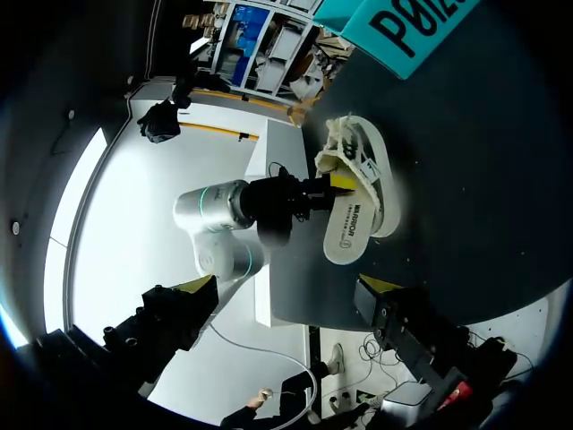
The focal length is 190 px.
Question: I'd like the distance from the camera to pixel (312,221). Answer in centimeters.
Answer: 52.3 cm.

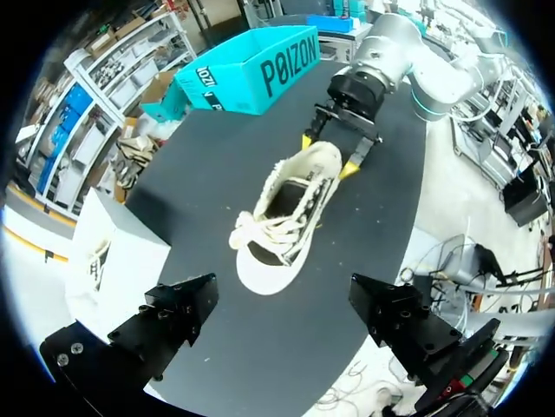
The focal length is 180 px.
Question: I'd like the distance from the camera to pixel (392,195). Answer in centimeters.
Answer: 28.9 cm.

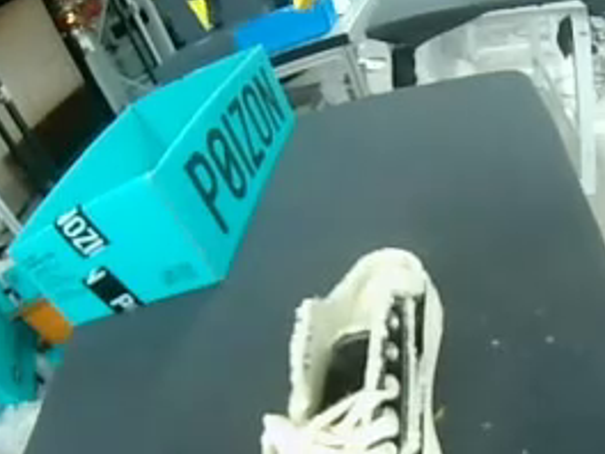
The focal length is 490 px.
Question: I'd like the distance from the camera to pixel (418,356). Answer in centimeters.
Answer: 29.5 cm.

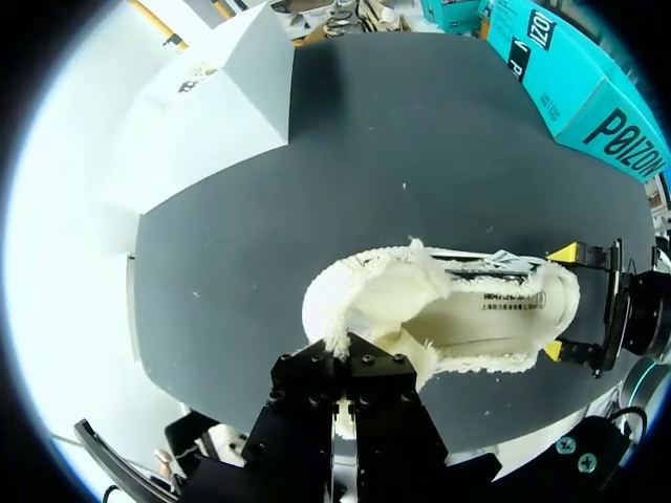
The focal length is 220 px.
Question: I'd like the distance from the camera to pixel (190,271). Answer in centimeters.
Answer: 27.0 cm.

